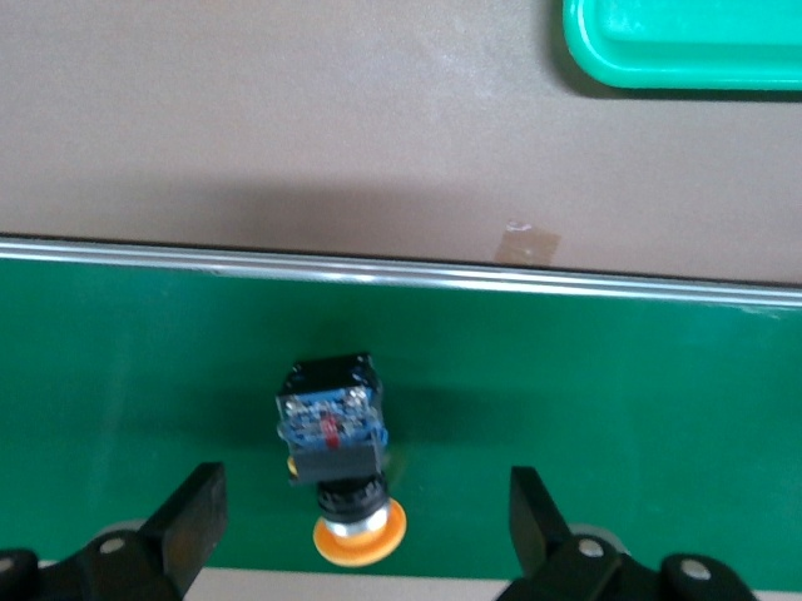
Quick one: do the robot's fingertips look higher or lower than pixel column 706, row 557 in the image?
Higher

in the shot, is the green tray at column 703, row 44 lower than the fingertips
No

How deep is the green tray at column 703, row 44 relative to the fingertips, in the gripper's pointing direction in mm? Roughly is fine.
About 73 millimeters

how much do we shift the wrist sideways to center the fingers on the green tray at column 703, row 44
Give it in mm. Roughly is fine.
Right 147 millimeters

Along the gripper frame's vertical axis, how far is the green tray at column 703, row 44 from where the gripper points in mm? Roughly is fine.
Up 169 millimeters

